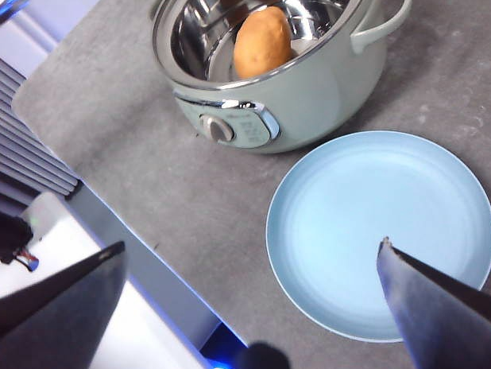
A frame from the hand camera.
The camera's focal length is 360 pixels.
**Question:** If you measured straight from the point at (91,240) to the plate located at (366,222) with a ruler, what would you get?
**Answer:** 35.7 centimeters.

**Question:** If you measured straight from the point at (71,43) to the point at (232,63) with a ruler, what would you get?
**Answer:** 45.1 centimeters.

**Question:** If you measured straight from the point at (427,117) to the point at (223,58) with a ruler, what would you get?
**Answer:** 25.6 centimeters.

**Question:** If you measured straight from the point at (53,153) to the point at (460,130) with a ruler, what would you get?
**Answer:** 58.6 centimeters.

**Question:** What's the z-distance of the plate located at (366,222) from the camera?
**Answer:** 35.0 centimeters.

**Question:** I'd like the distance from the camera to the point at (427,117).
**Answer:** 37.5 centimeters.

